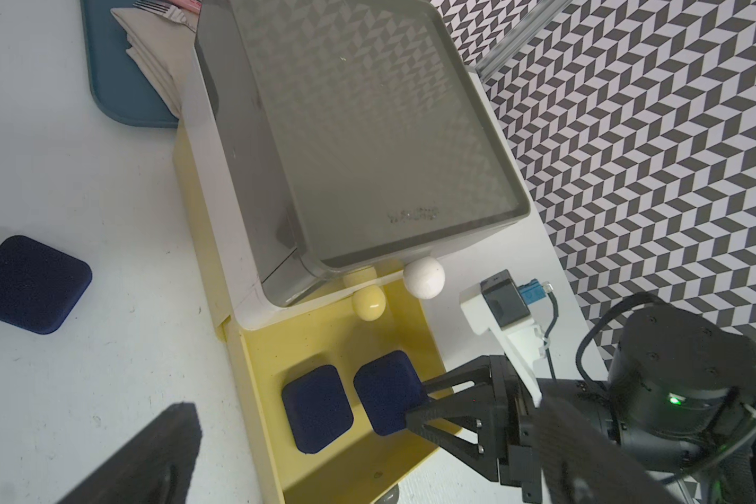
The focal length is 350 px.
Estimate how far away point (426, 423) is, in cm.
30.1
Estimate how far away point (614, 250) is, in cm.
70.1
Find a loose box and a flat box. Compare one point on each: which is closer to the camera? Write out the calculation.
Loose box: pixel (25, 284), depth ~ 26.2 cm
Flat box: pixel (316, 407), depth ~ 33.5 cm
Compare the depths: 26.2 < 33.5
Answer: loose box
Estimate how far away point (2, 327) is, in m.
0.26
